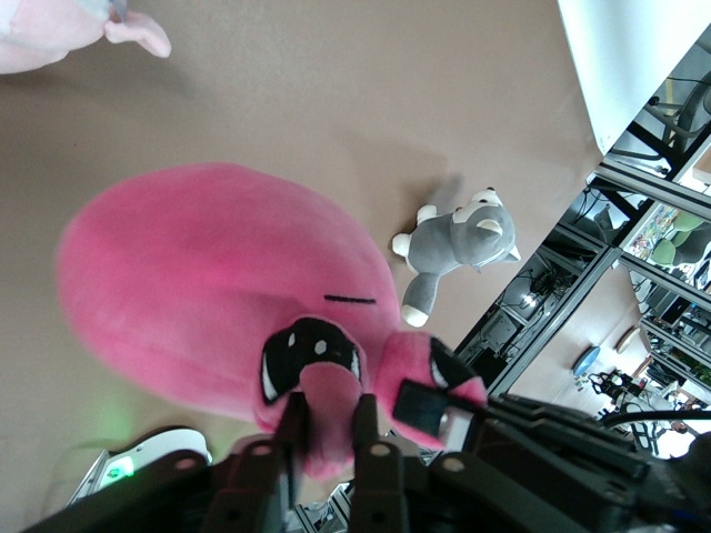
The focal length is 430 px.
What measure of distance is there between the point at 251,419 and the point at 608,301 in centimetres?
201.1

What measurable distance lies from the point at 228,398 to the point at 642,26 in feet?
3.571

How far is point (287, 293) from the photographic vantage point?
20.8cm

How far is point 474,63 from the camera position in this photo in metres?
0.665

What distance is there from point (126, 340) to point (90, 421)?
0.495m

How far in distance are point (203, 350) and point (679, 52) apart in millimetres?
1302

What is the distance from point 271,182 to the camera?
24.1 cm

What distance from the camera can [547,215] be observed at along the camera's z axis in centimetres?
106.2

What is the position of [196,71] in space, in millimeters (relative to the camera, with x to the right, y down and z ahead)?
(-168, -206, 441)

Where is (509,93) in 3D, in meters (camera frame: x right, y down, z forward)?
(0.263, -0.311, 0.749)

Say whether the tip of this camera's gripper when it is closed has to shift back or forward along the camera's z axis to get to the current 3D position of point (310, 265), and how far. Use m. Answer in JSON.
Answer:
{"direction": "forward", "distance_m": 0.047}

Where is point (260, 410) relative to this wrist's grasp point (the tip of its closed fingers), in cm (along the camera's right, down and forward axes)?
(-3.1, -0.3, 1.8)

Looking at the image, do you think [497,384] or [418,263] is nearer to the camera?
[418,263]

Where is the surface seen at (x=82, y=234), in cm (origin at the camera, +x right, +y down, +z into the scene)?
(-13.8, -1.8, 21.3)

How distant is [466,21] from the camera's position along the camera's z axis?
611 millimetres

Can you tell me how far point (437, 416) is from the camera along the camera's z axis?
0.771 feet

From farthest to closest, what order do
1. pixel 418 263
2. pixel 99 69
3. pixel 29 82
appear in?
pixel 418 263 → pixel 99 69 → pixel 29 82

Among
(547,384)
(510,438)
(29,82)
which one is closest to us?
(510,438)

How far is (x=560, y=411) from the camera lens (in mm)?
248

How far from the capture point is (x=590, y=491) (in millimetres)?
166

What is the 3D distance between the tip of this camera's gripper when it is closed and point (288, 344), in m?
0.042

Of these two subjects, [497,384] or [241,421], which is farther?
[497,384]

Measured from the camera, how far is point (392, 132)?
63.9cm

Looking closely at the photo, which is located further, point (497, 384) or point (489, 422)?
point (497, 384)

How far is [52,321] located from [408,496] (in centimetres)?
52.4

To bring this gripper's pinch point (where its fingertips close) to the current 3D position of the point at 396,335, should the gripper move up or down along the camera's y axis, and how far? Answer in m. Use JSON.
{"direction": "up", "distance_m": 0.025}

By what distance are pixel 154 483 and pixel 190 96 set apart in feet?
1.442
